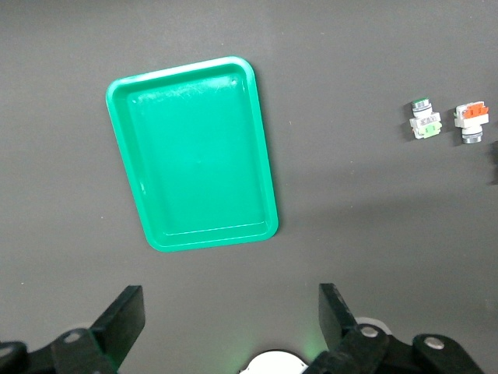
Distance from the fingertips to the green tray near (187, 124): 44.2cm.
